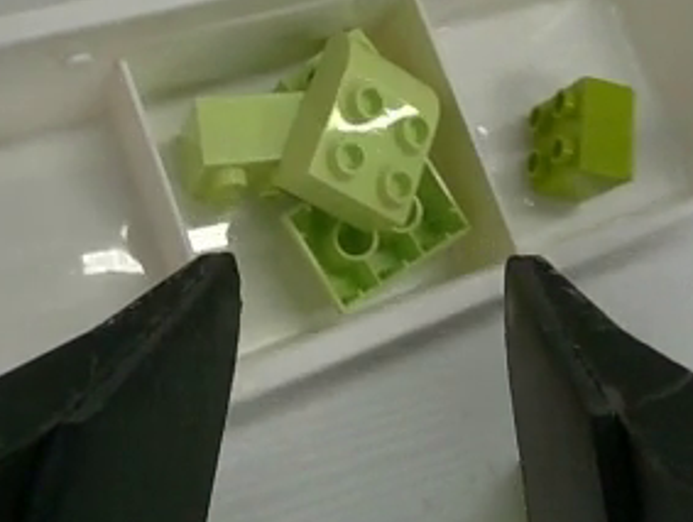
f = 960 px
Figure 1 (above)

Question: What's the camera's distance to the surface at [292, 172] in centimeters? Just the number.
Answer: 24.7

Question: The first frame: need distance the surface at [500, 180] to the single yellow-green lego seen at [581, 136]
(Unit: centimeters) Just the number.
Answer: 3.4

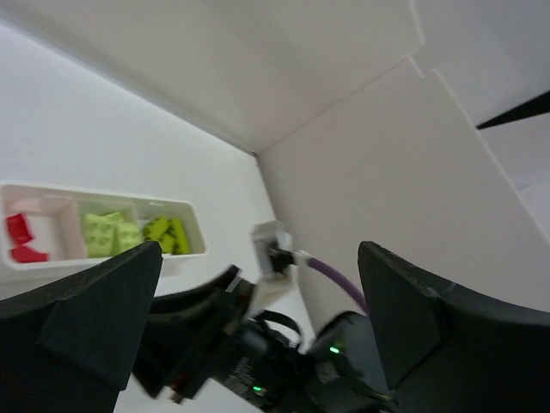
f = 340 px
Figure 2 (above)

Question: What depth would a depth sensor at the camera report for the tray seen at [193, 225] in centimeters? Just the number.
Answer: 55.8

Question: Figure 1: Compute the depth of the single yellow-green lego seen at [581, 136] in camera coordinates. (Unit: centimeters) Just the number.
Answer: 28.9

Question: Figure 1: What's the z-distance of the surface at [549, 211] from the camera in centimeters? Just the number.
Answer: 31.6

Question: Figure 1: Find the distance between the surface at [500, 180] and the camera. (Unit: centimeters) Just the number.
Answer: 31.2

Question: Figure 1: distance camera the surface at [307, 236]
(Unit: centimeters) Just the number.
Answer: 26.7

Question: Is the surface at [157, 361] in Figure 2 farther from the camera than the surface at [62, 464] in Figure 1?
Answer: yes

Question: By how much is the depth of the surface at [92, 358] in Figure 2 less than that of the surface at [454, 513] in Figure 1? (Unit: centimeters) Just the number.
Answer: 19.6

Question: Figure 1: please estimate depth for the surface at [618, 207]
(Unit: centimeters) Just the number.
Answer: 32.5

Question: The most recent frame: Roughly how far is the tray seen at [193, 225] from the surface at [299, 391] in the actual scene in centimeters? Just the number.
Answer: 36.2

